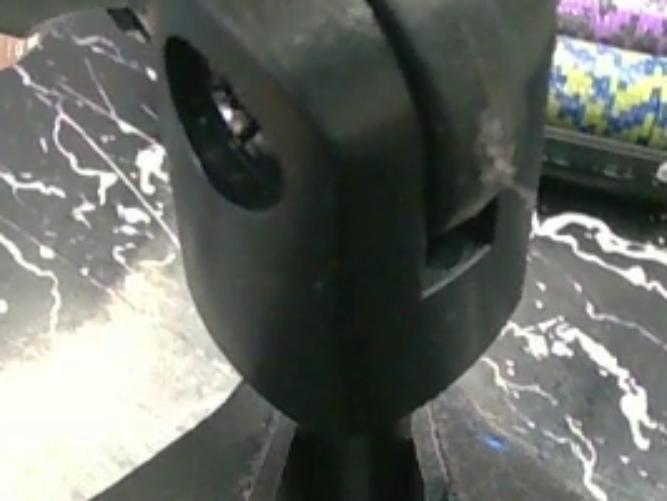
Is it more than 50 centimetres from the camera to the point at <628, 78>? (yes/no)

no

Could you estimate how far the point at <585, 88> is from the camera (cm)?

It's 37.7 centimetres away.

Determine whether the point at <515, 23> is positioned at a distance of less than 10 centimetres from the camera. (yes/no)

yes

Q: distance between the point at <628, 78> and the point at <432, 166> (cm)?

Around 33.1 centimetres, point to point.

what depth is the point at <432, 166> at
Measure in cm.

About 7.0 centimetres.

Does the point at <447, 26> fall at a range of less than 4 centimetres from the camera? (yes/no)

no

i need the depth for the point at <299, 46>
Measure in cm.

The camera is 6.2 centimetres from the point at <299, 46>.

